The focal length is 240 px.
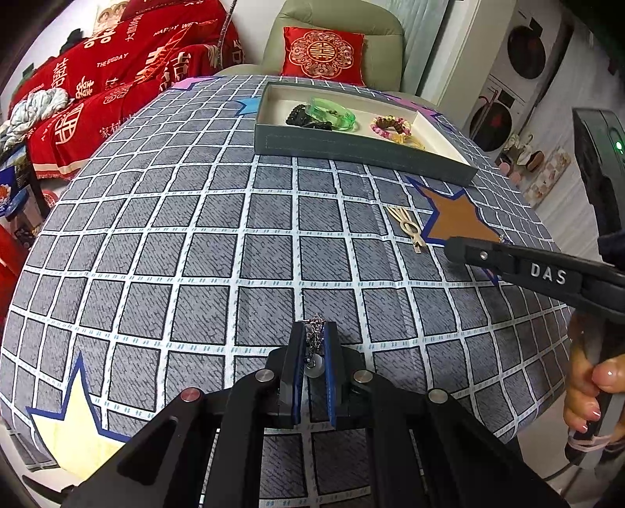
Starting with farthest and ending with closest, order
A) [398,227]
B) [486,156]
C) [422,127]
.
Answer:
[486,156], [422,127], [398,227]

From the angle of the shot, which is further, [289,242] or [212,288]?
[289,242]

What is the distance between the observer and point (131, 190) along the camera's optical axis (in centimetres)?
17.1

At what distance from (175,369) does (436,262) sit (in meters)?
0.20

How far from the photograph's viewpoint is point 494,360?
0.14 meters

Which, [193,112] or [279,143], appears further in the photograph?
[193,112]

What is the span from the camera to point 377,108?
1.197 ft

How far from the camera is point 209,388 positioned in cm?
10.5

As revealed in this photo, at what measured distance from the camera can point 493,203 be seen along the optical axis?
281 mm

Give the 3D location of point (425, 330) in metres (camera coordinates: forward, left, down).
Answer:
(0.146, -0.074, 0.043)

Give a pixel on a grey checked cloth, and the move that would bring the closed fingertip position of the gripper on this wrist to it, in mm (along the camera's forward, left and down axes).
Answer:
[195, 234], offset (27, 86, -59)

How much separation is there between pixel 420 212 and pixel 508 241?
0.14 m

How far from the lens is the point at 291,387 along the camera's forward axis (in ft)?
0.23

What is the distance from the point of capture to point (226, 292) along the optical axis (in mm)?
137

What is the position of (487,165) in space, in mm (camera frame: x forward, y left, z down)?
(390, -373, -221)

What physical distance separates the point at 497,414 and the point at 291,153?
0.30 meters

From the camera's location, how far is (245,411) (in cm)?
5.6

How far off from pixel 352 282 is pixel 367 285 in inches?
0.43
